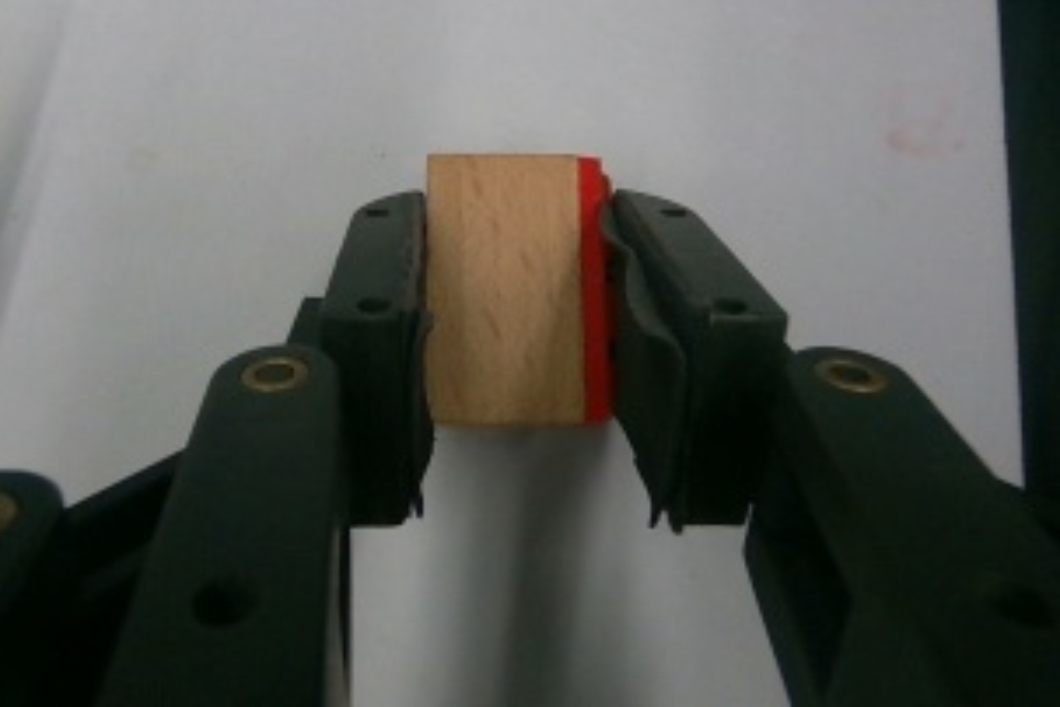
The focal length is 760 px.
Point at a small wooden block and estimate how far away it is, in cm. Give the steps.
Location: (505, 288)
Edge pixels: (519, 155), (519, 425)
Apparent size = 425 − 155 = 270 px
Physical size ≈ 3.3 cm
Distance = focal length × physical size / apparent size = 760 × 3.3 / 270 = 9.3 cm
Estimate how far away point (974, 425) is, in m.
0.12
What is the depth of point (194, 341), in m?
0.12
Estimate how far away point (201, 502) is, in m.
0.06
